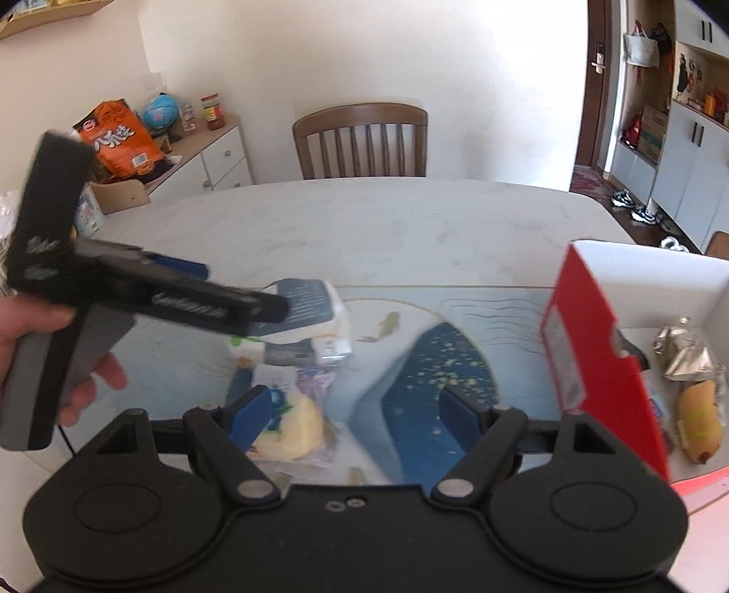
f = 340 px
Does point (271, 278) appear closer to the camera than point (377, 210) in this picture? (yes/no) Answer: yes
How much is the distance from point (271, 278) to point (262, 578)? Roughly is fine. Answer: roughly 398mm
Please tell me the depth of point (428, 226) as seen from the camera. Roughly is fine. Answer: roughly 461mm
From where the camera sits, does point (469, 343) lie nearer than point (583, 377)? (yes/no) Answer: no
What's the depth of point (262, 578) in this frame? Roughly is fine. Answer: roughly 36mm
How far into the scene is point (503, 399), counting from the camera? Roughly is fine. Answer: roughly 269mm
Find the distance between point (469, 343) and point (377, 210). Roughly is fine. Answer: roughly 274mm
